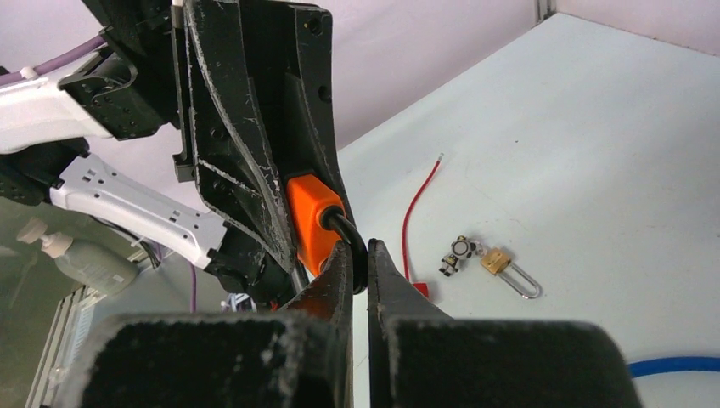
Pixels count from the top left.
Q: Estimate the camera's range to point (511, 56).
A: I'd estimate 73.7 cm.
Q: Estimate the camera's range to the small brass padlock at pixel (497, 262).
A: I'd estimate 46.6 cm.
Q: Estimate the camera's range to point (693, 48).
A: I'd estimate 56.9 cm.
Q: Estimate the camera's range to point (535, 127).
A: I'd estimate 59.6 cm.
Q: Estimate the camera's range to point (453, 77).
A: I'd estimate 84.5 cm.
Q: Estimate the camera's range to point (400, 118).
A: I'd estimate 76.2 cm.
